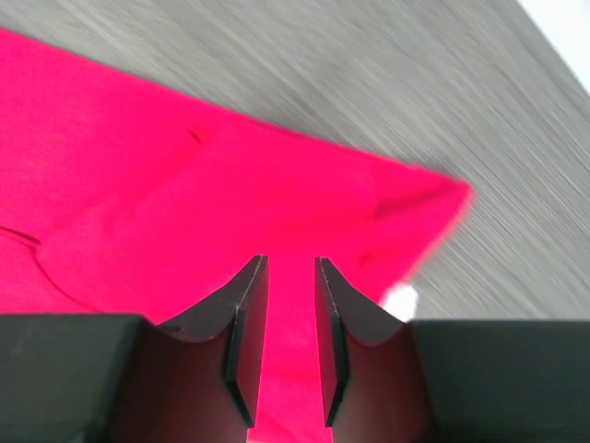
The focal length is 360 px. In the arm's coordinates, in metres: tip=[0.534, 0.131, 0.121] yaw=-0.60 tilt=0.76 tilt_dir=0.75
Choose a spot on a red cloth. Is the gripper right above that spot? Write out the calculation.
Red cloth: pixel (148, 189)
Where the gripper would land: (262, 228)
Gap right in the picture ≈ -0.071 m
Gap up in the picture ≈ 0.026 m
Picture right, in the arm's axes = (cos(yaw), sin(yaw)) = (cos(-0.60), sin(-0.60)) = (0.825, -0.565)
Picture up, in the arm's axes = (-sin(yaw), cos(yaw)) = (0.565, 0.825)
Move = gap right × picture right + gap up × picture up = -0.071 × (0.825, -0.565) + 0.026 × (0.565, 0.825) = (-0.044, 0.062) m
Goal = tip + move = (0.534, 0.131) + (-0.044, 0.062) = (0.490, 0.193) m
Length of the move = √((-0.044)² + 0.062²) = 0.076 m
Lined up (within 0.02 m)? 0.076 ≥ 0.02, so no
